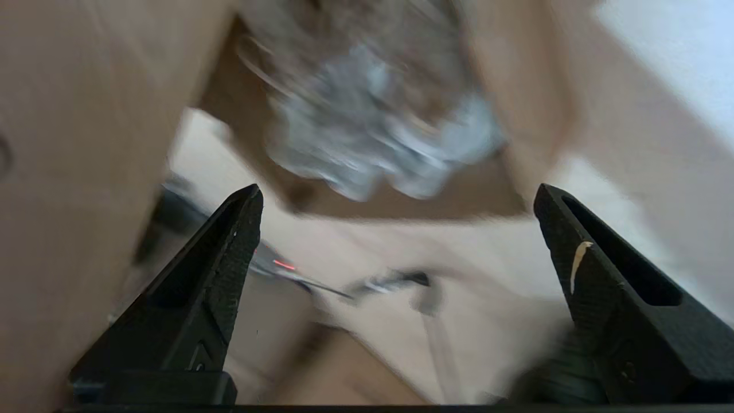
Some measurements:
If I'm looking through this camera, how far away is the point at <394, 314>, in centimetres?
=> around 83.0 centimetres
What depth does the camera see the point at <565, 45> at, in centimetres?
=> around 28.5 centimetres
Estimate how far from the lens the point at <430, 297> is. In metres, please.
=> around 0.673 metres
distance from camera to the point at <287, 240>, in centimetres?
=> around 83.4 centimetres
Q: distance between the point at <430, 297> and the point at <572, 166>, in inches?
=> around 15.3 inches
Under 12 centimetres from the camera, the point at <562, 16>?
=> no
